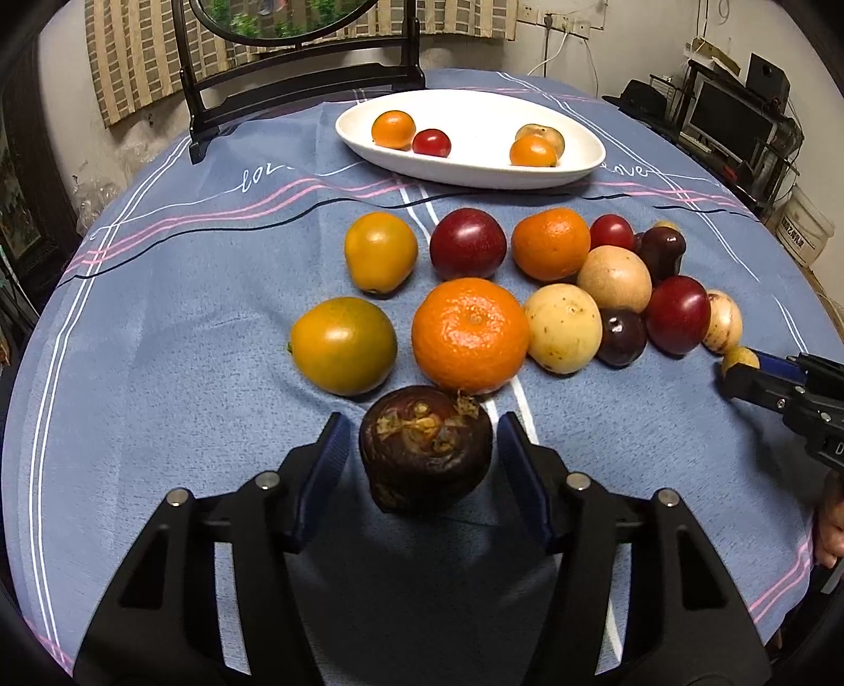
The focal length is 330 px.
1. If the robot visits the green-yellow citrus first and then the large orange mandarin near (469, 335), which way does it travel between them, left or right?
right
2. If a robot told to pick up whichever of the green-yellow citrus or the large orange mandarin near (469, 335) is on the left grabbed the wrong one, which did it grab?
the large orange mandarin
